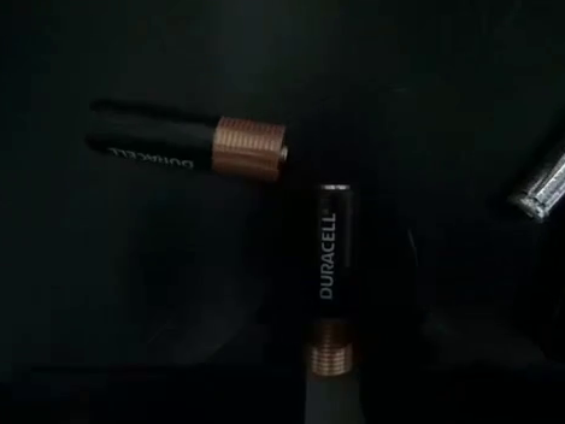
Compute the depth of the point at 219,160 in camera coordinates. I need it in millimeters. 94
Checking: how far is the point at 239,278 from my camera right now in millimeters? 110
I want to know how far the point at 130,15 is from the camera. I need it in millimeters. 100
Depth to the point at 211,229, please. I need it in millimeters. 108
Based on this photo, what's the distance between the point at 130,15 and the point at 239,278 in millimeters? 75
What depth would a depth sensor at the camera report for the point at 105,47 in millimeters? 102
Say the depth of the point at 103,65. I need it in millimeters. 103
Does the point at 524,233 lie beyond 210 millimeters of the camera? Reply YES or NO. NO
